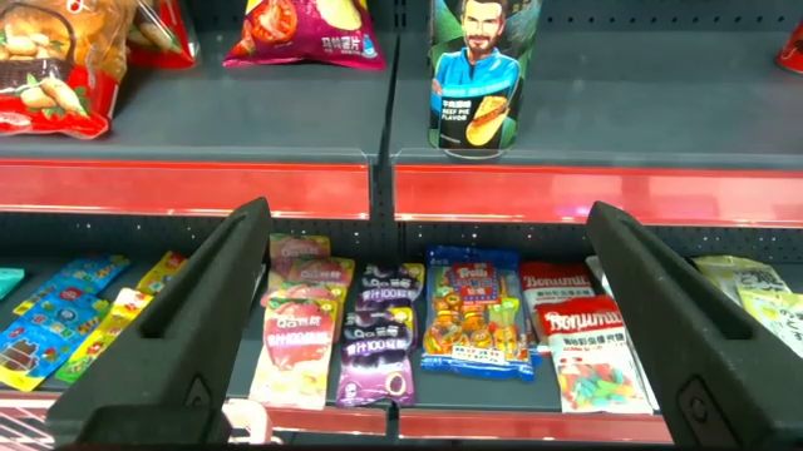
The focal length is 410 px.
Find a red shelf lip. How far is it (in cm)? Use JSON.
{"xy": [188, 188], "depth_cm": 29.6}
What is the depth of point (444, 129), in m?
0.280
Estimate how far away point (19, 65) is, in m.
0.312
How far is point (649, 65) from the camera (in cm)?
40.9
